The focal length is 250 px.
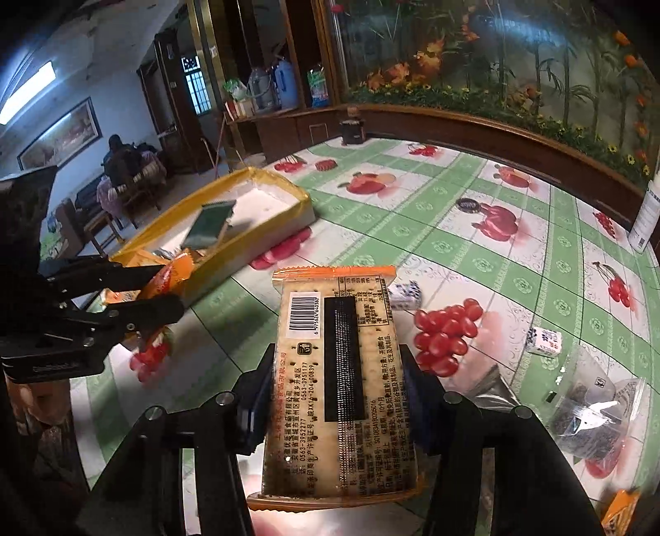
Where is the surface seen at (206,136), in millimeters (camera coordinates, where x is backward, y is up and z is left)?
(-3048, 2274, 2011)

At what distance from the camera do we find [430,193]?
340 mm

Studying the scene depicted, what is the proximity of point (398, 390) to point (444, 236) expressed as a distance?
22.8cm

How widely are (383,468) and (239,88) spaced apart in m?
2.212

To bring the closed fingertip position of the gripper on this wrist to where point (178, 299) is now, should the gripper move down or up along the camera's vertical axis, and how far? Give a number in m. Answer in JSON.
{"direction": "up", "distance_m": 0.027}

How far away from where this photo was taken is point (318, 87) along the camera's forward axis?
117.2 cm

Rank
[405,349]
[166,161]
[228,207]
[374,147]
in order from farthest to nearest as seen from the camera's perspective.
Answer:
[166,161], [374,147], [228,207], [405,349]

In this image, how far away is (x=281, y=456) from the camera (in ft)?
0.230

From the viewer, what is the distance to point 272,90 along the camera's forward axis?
1304mm

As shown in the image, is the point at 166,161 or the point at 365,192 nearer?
the point at 365,192

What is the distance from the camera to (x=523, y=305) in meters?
0.192

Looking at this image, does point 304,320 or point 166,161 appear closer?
point 304,320

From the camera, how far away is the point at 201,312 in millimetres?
243

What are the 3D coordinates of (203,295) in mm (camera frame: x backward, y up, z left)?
(-260, -12, 151)

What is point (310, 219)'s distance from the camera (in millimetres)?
312

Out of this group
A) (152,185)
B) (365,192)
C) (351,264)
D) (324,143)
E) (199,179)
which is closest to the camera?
(351,264)

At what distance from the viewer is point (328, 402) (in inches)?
3.38

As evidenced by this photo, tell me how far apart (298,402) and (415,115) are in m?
1.296

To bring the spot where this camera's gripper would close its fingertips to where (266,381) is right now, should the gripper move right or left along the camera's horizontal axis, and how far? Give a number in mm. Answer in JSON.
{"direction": "left", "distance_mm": 27}

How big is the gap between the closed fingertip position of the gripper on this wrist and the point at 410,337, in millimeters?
86

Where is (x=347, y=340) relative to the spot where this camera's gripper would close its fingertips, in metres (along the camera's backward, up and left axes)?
(0.023, 0.013, -0.004)

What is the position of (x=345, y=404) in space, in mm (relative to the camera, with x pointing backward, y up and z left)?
(-85, -44, -3)

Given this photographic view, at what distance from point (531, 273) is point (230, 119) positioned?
221.9cm

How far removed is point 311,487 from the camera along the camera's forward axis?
62 mm

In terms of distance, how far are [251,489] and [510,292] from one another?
27.3 centimetres

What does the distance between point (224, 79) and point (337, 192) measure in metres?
2.045
